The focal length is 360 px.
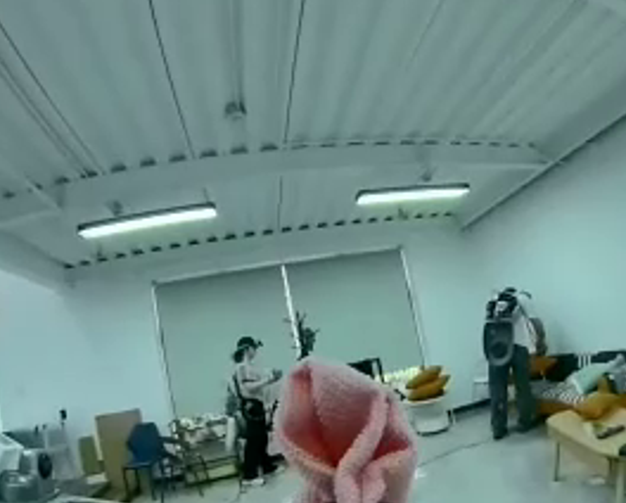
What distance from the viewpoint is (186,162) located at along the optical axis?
2.967 meters

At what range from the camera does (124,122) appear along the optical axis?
237.7 centimetres

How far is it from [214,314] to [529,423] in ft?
13.267

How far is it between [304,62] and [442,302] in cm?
383.3

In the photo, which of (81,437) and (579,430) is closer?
(579,430)

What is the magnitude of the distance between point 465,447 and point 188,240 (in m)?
4.096

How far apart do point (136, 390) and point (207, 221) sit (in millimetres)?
2311

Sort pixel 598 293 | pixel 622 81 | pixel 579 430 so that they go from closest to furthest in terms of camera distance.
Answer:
pixel 579 430, pixel 622 81, pixel 598 293

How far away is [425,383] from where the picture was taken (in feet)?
12.942

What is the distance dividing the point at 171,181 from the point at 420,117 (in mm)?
2087

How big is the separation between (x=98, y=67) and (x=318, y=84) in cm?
134.5

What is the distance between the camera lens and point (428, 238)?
17.191 feet

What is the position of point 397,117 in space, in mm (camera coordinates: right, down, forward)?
(663, -1113, 2886)

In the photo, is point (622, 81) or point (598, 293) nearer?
point (622, 81)

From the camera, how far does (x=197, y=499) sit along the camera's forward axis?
3.045 meters

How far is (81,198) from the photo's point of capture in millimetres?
2805

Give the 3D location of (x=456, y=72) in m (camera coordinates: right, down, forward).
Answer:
(0.984, -1.322, 2.408)

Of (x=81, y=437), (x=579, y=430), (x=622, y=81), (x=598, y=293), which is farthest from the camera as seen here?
(x=81, y=437)

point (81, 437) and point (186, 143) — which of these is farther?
point (81, 437)

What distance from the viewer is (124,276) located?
458.6cm

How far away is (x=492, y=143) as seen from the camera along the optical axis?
3414 millimetres

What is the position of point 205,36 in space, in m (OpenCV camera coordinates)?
(-0.598, -1.185, 1.889)

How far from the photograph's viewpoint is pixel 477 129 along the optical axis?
314.7cm
